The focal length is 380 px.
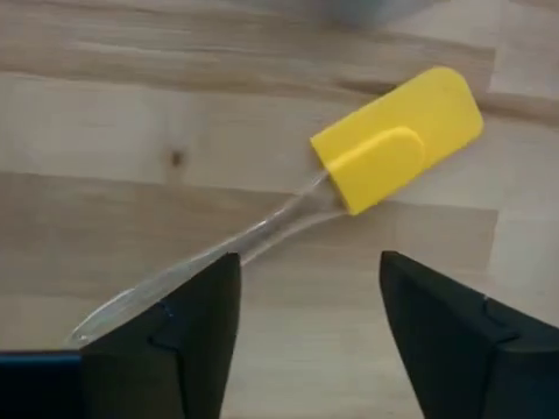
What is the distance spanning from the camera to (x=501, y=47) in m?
0.134

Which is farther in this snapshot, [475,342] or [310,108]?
[310,108]

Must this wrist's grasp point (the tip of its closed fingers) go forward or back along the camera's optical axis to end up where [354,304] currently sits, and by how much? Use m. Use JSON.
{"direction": "forward", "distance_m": 0.040}

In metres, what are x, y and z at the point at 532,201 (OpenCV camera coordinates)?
(0.100, -0.003, 0.148)

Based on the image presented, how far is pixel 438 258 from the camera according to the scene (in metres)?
0.149

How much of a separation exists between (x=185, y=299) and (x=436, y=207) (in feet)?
0.347

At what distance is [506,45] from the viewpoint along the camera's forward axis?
13.4 cm

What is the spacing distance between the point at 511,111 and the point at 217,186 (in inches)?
4.41

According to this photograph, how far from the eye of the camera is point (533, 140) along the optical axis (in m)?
0.143

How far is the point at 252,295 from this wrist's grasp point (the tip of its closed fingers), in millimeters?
44

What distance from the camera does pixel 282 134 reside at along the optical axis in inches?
5.23

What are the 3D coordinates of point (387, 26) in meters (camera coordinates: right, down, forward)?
(0.037, -0.063, 0.129)

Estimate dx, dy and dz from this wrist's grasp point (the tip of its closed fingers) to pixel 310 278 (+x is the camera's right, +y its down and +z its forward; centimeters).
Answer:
(0.0, 0.9, 3.6)

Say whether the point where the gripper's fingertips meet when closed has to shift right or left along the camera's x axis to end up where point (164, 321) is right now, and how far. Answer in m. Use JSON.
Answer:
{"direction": "left", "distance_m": 0.032}

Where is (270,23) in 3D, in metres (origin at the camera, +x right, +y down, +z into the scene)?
(-0.003, -0.061, 0.125)

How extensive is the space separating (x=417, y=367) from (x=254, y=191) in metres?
0.077

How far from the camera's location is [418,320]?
0.085 meters

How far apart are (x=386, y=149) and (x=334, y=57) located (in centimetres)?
3.6

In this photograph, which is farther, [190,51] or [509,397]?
[190,51]

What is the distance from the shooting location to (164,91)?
12.6 centimetres

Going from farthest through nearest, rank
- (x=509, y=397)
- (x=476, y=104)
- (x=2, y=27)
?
(x=476, y=104), (x=2, y=27), (x=509, y=397)

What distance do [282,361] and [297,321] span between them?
0.70 inches

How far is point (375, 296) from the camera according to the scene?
0.150 m

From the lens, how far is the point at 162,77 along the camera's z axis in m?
0.125

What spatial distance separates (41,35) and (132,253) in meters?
0.076

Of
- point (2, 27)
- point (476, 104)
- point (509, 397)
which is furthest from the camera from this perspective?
point (476, 104)

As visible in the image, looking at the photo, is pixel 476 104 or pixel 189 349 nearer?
pixel 189 349
